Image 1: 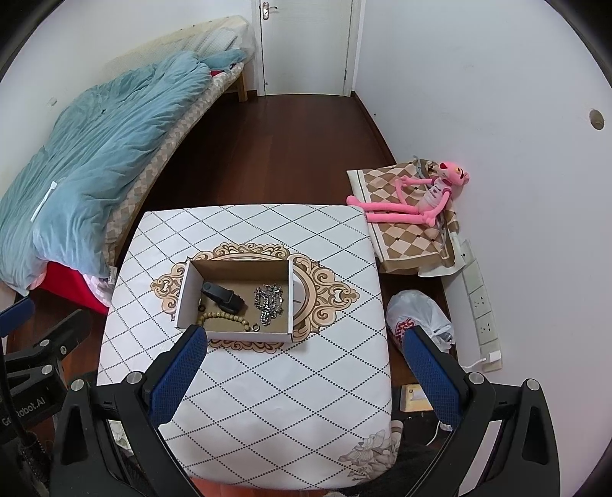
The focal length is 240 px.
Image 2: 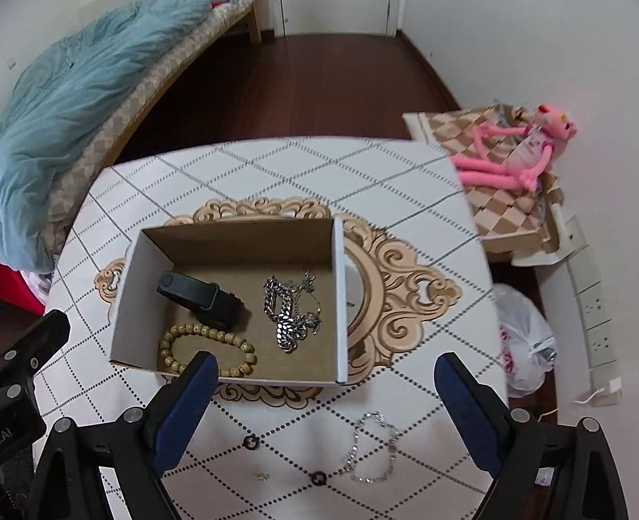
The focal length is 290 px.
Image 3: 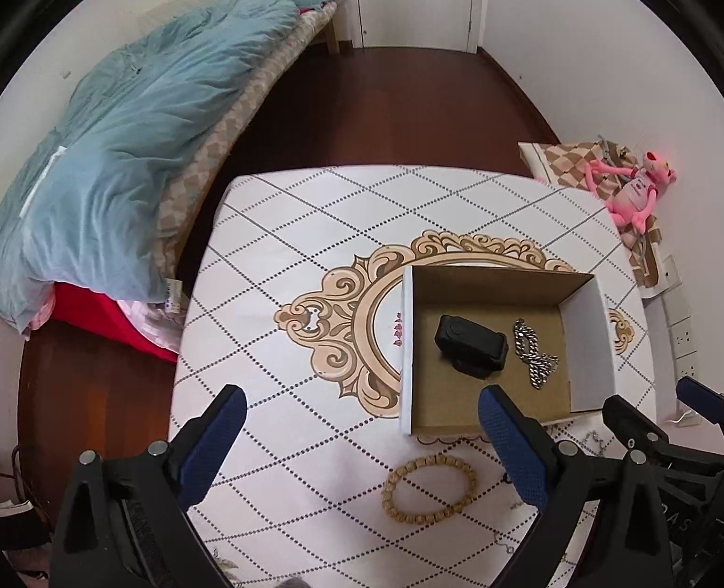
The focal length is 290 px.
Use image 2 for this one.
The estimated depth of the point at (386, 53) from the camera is 148.9 cm.
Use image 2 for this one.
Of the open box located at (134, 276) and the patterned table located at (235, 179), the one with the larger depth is the patterned table.
